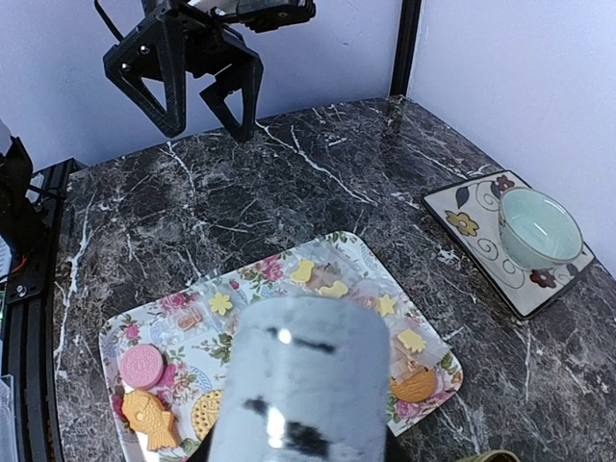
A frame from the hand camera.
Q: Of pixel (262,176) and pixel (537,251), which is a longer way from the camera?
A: pixel (262,176)
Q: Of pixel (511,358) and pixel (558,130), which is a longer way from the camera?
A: pixel (558,130)
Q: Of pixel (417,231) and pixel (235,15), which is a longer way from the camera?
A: pixel (417,231)
